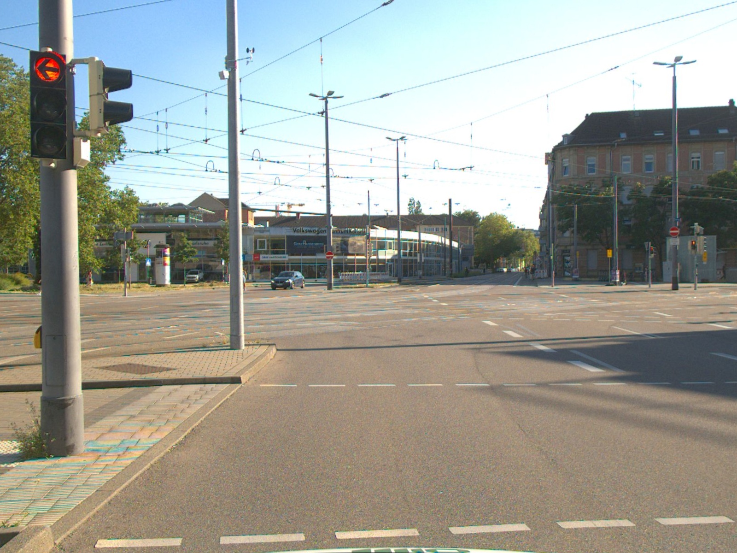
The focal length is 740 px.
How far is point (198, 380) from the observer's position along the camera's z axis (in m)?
10.1

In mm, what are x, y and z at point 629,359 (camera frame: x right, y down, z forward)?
(4877, 1466, 13857)

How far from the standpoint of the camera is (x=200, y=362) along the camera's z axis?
38.2 ft

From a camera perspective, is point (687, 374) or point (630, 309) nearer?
point (687, 374)

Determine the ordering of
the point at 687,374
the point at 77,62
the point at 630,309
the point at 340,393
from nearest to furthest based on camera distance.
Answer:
1. the point at 77,62
2. the point at 340,393
3. the point at 687,374
4. the point at 630,309

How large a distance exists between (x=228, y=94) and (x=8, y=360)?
5997 millimetres

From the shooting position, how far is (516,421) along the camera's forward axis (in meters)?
7.95

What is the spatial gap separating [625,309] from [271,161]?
1401cm

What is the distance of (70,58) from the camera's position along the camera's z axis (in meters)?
6.18

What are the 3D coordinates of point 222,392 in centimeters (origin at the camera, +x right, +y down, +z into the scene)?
(-184, 139, 936)

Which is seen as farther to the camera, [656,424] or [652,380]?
[652,380]

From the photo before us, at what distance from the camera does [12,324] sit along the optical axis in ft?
75.8

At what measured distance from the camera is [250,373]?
1066cm

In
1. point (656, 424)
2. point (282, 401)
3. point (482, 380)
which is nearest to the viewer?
point (656, 424)

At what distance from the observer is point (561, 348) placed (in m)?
15.7

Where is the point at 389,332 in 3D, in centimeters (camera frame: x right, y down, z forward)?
(53, 133, 1874)

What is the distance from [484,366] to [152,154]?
54.8 ft

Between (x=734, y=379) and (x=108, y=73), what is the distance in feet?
32.2

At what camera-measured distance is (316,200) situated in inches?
2013

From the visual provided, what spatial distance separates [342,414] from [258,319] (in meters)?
16.2

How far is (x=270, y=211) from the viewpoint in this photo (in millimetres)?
55987

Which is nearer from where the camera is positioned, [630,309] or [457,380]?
[457,380]

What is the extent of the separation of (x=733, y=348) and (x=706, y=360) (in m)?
2.48
